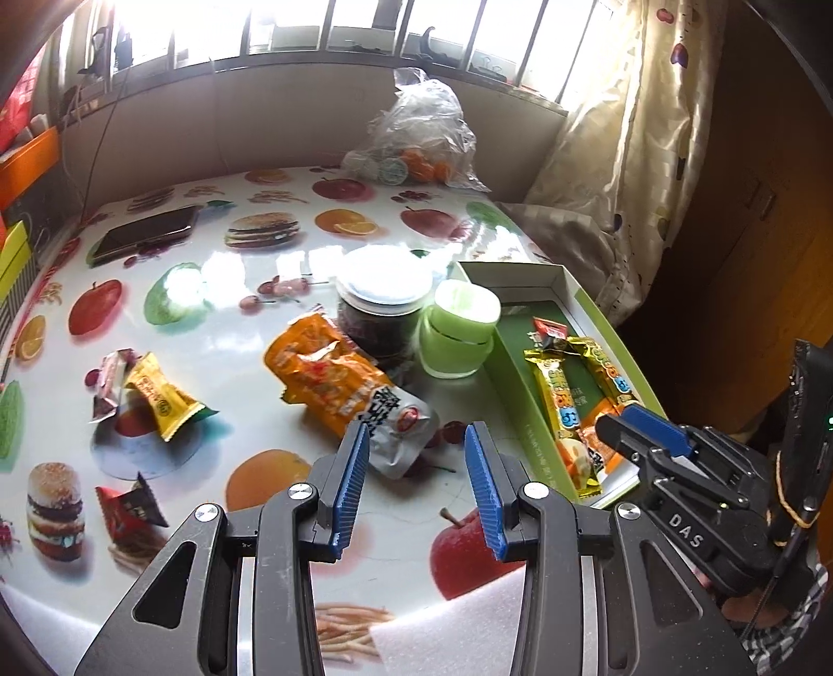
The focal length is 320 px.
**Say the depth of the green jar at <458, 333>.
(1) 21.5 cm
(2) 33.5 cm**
1

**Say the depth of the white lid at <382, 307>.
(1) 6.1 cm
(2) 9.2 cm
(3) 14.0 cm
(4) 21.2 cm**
4

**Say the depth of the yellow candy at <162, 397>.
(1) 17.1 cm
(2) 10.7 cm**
1

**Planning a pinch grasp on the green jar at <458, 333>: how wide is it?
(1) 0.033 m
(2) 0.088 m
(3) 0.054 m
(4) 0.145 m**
3

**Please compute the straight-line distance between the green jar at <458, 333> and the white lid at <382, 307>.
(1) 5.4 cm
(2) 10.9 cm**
1

